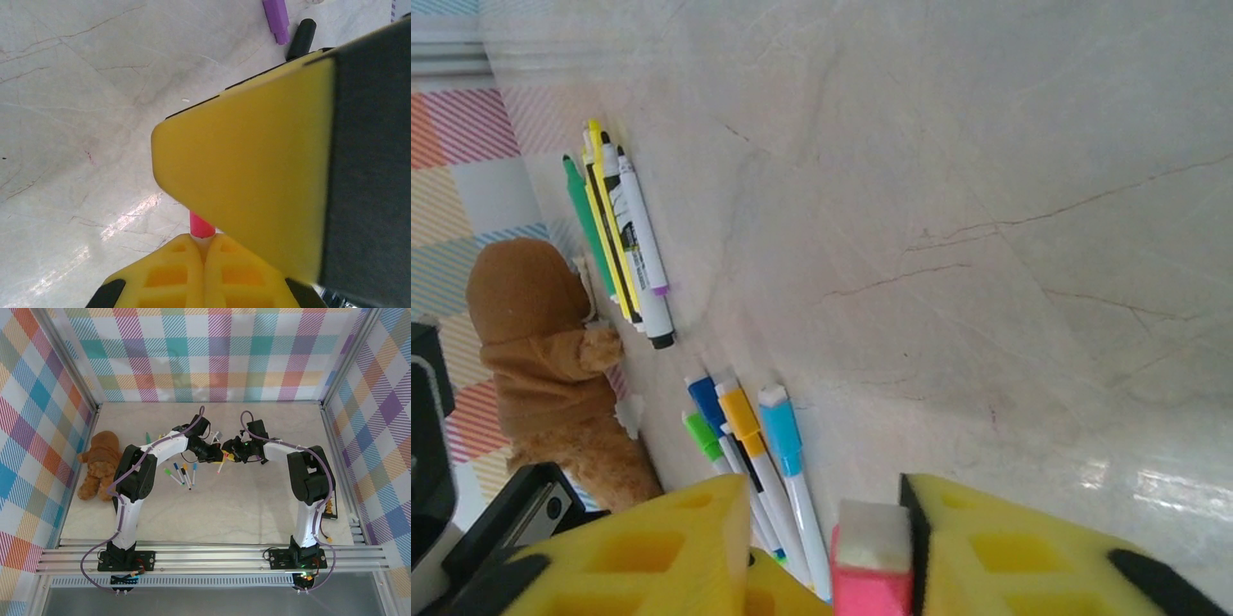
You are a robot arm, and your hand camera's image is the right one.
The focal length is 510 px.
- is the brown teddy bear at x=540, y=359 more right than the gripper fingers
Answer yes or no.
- no
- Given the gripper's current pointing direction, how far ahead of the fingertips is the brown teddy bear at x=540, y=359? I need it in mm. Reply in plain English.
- Estimated 319 millimeters.
